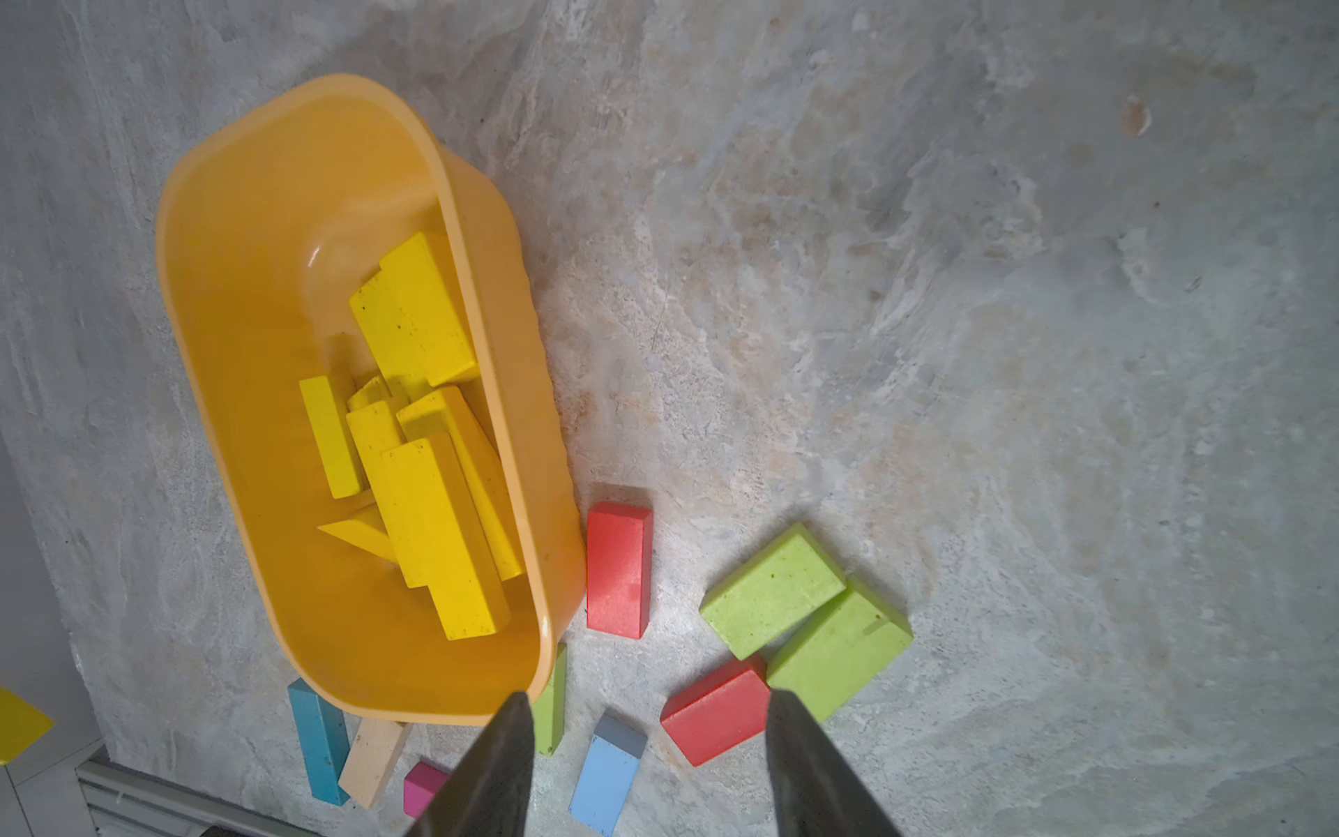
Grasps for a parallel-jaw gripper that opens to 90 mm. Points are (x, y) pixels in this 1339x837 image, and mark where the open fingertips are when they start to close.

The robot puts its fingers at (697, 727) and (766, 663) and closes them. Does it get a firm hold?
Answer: No

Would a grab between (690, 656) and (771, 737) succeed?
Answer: Yes

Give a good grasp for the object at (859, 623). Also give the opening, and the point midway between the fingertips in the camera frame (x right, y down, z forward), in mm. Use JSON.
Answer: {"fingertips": [[704, 569], [822, 723]], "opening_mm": 88, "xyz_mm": [53, 94, 226]}

